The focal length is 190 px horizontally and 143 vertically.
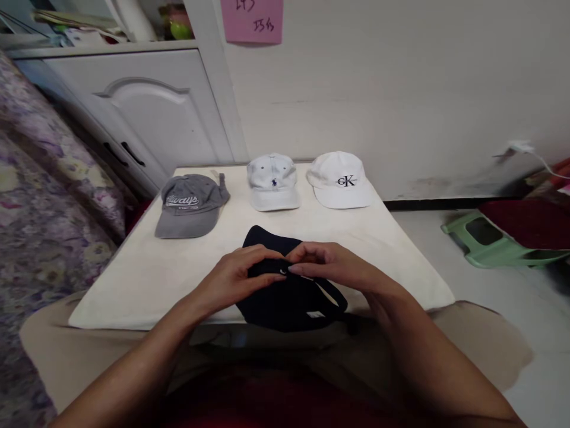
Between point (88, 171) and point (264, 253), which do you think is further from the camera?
point (88, 171)

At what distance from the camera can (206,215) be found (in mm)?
502

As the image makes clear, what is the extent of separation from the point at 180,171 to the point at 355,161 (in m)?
0.608

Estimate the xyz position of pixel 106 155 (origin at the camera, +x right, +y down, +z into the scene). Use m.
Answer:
(-0.719, -0.309, 0.753)

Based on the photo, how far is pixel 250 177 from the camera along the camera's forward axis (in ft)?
1.857

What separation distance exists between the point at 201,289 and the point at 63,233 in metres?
0.582

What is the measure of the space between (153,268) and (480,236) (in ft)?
5.278

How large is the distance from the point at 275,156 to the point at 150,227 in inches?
16.78

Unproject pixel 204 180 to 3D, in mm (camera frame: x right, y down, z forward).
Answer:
(-222, -122, 520)

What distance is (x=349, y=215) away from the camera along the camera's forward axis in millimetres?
523

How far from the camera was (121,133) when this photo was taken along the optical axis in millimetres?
678

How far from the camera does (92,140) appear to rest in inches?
27.33

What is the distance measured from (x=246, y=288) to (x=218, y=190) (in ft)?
1.285

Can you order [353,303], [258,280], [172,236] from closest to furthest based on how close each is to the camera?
[258,280], [353,303], [172,236]

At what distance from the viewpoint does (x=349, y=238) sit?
464mm

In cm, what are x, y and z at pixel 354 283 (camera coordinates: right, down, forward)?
(8.2, 10.9, 23.2)

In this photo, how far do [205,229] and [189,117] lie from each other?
20.29 inches

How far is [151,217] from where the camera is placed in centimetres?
52.3

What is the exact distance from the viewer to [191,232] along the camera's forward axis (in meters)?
0.472

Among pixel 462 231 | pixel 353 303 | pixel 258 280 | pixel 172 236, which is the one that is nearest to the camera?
pixel 258 280

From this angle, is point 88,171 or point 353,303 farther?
point 88,171

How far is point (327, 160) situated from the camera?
1.826 ft
